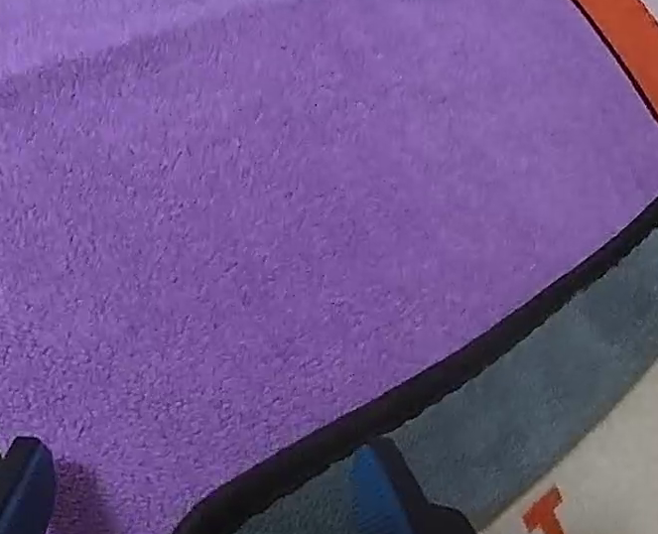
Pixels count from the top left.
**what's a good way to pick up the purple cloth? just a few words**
pinch it by the dark edge

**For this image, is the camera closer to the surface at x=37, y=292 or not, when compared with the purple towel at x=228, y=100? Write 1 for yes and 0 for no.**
1

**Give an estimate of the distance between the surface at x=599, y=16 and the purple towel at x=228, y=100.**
0.219 m

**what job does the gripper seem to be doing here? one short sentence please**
it seems to be handling a soft purple cloth, maybe to fold or move it.

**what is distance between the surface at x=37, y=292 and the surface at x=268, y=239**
0.060 m

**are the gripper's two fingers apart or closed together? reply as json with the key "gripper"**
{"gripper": "apart"}

